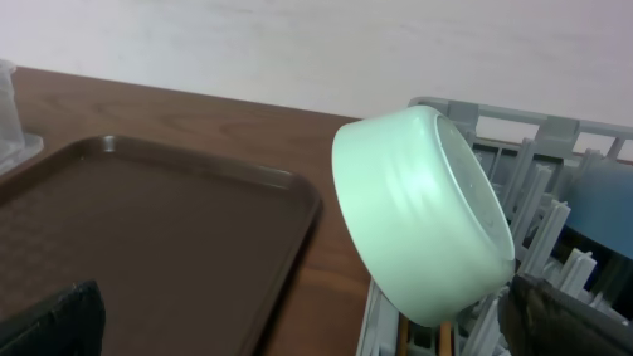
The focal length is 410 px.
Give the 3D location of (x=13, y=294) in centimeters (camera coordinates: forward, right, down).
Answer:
(28.8, -22.2, 8.6)

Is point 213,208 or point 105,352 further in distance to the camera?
point 213,208

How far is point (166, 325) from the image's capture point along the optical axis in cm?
28.2

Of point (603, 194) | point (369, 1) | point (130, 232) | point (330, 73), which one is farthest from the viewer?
point (330, 73)

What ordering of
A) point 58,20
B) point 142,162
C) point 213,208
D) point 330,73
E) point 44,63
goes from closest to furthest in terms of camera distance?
point 213,208
point 142,162
point 330,73
point 58,20
point 44,63

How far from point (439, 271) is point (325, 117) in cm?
47.0

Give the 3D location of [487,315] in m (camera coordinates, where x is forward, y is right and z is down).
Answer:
(0.215, 0.087, 0.070)

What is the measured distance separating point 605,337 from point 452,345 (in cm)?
22.9

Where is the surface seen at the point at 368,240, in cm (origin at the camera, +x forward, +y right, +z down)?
(16.0, 2.0, 2.4)

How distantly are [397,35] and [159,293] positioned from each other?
1.413ft

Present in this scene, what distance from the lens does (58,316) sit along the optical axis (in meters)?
0.077

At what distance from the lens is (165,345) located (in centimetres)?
26.8

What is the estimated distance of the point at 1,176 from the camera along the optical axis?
1.344 feet

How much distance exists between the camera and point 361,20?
0.544 metres

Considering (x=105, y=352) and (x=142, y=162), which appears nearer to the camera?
(x=105, y=352)

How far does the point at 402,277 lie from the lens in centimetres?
16.0

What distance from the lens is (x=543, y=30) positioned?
1.663 ft

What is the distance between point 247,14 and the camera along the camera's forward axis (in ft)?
1.870

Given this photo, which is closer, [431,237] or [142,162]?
[431,237]

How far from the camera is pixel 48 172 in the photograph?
421 millimetres

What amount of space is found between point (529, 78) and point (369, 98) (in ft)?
0.683

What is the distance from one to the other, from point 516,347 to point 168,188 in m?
0.383

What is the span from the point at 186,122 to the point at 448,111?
342mm
